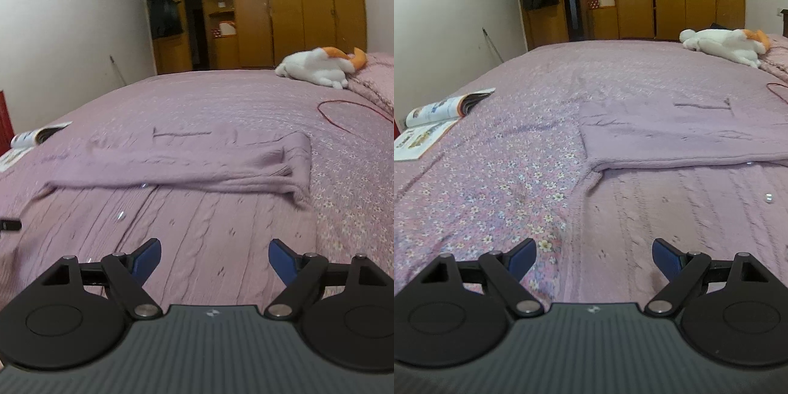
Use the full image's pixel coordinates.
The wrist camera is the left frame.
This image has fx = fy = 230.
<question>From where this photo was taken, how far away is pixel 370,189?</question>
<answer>Judging by eye, pixel 370,189 is 10.0 inches from the camera.</answer>
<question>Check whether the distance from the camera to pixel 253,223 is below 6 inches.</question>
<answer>No.</answer>
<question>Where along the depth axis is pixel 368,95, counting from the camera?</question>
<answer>The depth of pixel 368,95 is 24.6 inches.</answer>
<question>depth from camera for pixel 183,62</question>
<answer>From the viewpoint of this photo, pixel 183,62 is 112.7 inches away.</answer>
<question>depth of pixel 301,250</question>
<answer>Looking through the camera, pixel 301,250 is about 7.9 inches away.</answer>
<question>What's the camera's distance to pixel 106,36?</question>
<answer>Judging by eye, pixel 106,36 is 85.5 inches from the camera.</answer>
